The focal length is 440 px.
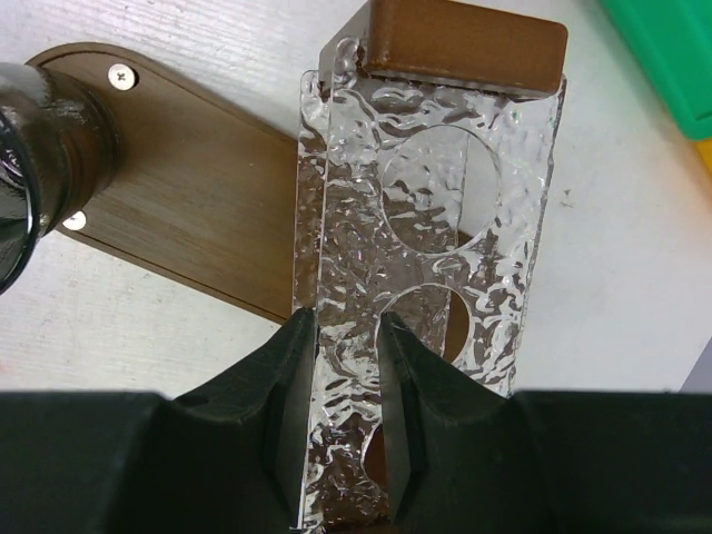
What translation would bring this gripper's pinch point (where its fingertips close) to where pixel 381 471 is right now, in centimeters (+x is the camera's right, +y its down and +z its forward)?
(1.3, 5.4, 0.5)

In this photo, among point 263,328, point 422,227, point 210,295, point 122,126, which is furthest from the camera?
point 263,328

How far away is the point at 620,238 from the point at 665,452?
0.329 metres

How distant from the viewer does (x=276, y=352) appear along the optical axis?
0.337ft

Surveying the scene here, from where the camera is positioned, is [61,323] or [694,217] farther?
[694,217]

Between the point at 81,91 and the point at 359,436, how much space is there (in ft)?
0.615

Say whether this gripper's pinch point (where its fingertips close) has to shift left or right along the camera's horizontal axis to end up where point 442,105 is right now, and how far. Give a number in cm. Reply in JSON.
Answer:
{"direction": "right", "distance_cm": 2.8}

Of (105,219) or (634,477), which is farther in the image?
(105,219)

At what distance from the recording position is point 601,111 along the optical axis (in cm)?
27.5

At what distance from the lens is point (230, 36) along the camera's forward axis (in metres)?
0.228

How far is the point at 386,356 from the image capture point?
11.2 cm

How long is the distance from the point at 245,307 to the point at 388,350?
16.6cm

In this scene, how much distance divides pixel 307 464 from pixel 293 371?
0.069m

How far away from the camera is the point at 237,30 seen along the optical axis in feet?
0.747

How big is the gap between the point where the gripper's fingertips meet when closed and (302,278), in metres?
0.039

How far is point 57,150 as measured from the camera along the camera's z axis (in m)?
0.141

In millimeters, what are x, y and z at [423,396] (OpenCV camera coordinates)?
(12, 23, 76)

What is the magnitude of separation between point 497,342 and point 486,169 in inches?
2.34

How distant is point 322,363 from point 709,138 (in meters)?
0.268

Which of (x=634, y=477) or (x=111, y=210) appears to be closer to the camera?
(x=634, y=477)

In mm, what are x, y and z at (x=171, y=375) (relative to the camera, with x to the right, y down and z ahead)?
(-123, 74, 294)

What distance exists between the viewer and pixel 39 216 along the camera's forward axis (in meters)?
0.120

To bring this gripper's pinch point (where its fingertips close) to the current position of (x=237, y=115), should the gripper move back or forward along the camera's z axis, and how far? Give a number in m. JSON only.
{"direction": "forward", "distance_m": 0.069}

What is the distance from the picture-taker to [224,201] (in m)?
0.233

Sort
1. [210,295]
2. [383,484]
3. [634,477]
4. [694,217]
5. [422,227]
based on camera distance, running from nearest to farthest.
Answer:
1. [634,477]
2. [422,227]
3. [383,484]
4. [210,295]
5. [694,217]

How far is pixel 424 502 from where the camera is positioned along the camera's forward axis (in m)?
0.068

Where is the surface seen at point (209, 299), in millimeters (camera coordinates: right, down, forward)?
(-92, 22, 279)
